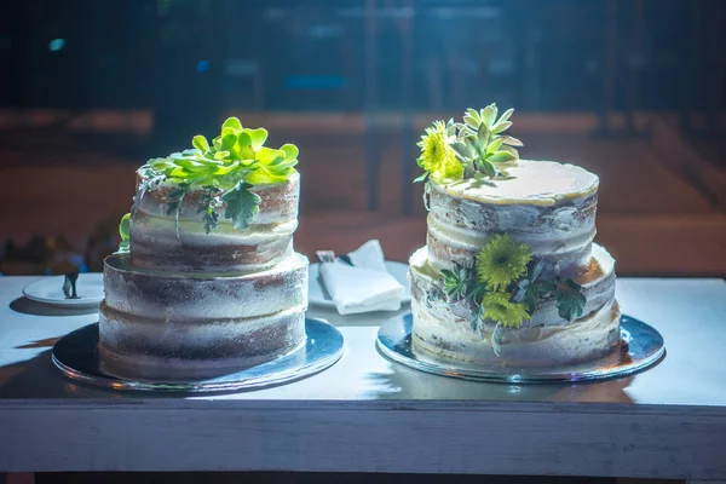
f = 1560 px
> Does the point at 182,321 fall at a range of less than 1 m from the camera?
No
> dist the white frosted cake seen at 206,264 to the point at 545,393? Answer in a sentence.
Going straight from the white frosted cake seen at 206,264 to the point at 545,393 covers 0.38 m.
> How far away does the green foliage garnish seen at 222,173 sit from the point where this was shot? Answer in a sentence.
The camera is separated from the green foliage garnish seen at 222,173 by 1.62 m.
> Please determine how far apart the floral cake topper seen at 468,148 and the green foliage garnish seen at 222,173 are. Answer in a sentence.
In the real scene, the floral cake topper seen at 468,148 and the green foliage garnish seen at 222,173 are separated by 0.29 m, point to point.
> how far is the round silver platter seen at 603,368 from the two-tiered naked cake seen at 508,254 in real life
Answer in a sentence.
The Euclidean distance from the two-tiered naked cake seen at 508,254 to the round silver platter seen at 603,368 measures 0.16 m.
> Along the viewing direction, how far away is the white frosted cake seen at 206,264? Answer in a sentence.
The white frosted cake seen at 206,264 has a depth from the camera of 1.65 m.
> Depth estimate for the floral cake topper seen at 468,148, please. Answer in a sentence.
The estimated depth of the floral cake topper seen at 468,148 from the camera is 1.73 m.
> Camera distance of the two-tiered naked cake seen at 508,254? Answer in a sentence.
The depth at the two-tiered naked cake seen at 508,254 is 1.62 m.
